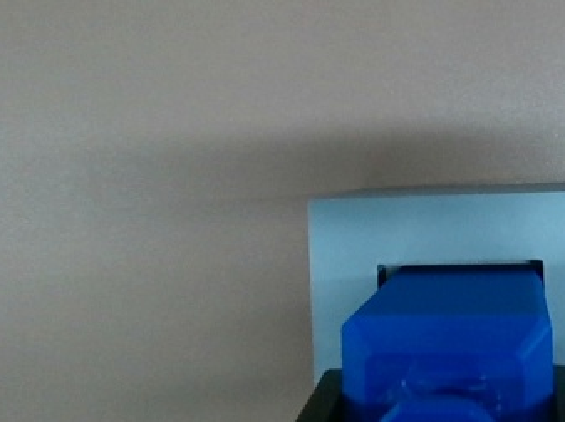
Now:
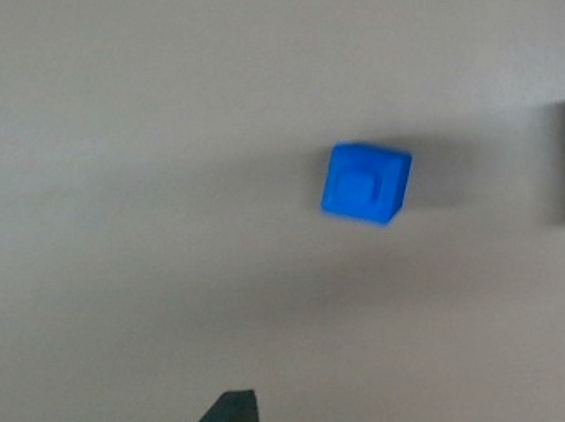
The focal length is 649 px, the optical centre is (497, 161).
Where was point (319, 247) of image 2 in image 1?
out of view
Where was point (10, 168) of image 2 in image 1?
out of view
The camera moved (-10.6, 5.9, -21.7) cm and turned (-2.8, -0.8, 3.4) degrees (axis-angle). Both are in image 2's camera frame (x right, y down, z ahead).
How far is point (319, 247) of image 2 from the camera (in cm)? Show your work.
In image 1: out of view, so can't triangulate
Estimated depth ≈ 48.8 cm
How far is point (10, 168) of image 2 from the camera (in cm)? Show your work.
In image 1: out of view, so can't triangulate
Estimated depth ≈ 48.2 cm
